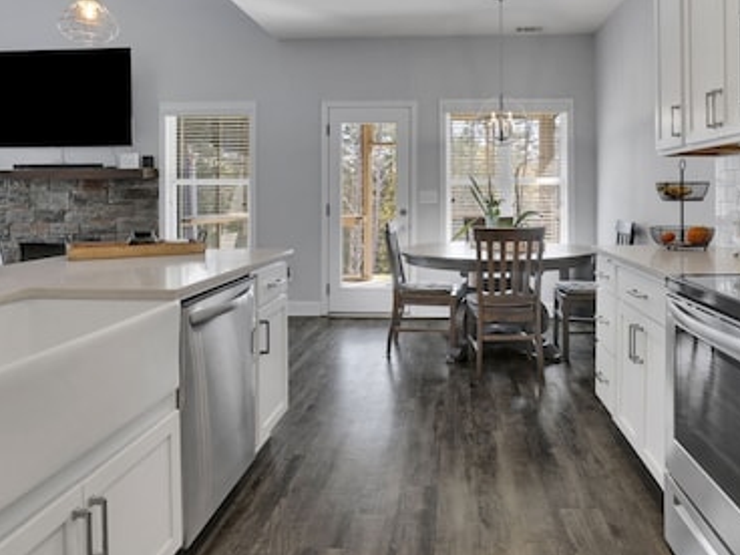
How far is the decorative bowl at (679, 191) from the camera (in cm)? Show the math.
Opposite edges: (656, 190), (709, 189)
True span ≈ 25.5 cm
Span in the image = √((709 − 656)² + (190 − 189)²) = 53 px
Focal length ≈ 640 px
Distance = focal length × true span ÷ span in the image = 640 × 25.5 ÷ 53 = 307.9 cm
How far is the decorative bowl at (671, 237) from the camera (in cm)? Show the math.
Opposite edges: (651, 237), (713, 237)
True span ≈ 28.9 cm
Span in the image = 713 − 651 = 62 px
Distance = focal length × true span ÷ span in the image = 640 × 28.9 ÷ 62 = 298.3 cm
